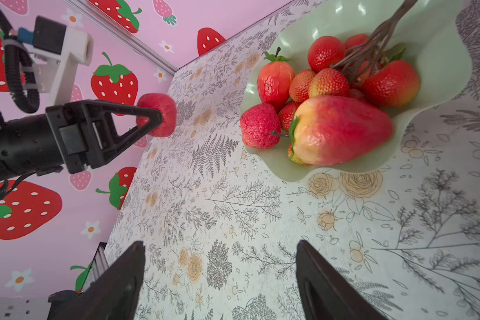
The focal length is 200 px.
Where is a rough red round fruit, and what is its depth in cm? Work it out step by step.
Location: (259, 121)
Opposite edges: (257, 105), (263, 148)
Size in the image = √((263 - 257)² + (148 - 105)²) = 43 px
True size ≈ 5.0 cm
Depth = focal length · true size / size in the image = 200 · 5.0 / 43 = 23.3 cm
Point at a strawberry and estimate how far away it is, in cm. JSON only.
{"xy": [120, 183], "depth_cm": 78.5}
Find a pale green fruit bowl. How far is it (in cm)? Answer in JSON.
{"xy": [350, 14], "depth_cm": 24.3}
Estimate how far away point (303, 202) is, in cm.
24.6
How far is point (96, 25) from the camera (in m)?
0.723
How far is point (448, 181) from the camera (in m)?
0.164
